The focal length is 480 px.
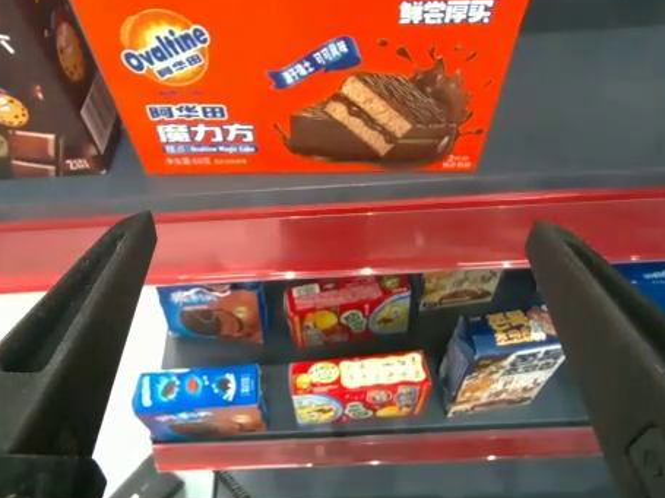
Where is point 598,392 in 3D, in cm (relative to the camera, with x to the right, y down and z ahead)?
(5.3, 2.8, 9.6)

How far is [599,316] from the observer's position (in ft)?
0.314

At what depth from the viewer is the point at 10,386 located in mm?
70

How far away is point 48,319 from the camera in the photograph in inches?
3.32

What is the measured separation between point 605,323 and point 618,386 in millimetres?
12

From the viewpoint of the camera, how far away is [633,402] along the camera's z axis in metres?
0.086

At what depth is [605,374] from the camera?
9.4cm

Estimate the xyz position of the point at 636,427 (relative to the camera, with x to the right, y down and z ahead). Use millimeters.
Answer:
(53, 31, 85)

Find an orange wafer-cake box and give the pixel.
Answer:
(303, 79)

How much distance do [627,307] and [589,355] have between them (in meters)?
0.012

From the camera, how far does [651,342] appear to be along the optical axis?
0.293 ft

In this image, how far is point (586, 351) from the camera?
10.0cm

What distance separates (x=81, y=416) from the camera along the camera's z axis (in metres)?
0.082
